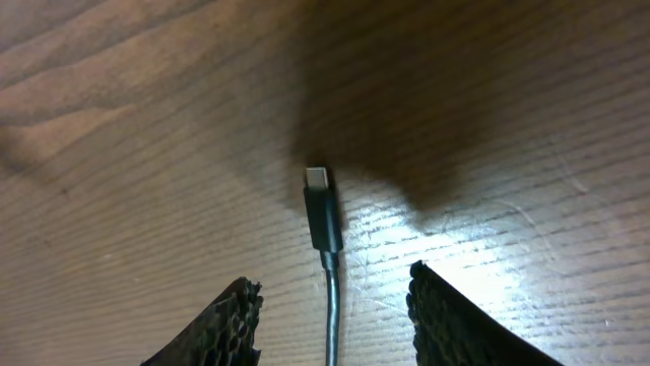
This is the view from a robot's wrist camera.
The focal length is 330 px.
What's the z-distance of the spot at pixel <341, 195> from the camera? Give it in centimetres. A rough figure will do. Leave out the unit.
11
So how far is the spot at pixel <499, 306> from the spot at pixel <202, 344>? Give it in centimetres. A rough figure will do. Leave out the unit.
10
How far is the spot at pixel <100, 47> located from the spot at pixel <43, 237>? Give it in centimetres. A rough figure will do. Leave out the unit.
11
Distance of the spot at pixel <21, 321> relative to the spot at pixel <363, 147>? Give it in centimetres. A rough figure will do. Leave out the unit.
23
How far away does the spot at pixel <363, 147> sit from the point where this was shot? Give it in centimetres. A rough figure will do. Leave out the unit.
11
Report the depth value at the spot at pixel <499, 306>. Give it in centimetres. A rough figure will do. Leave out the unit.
11
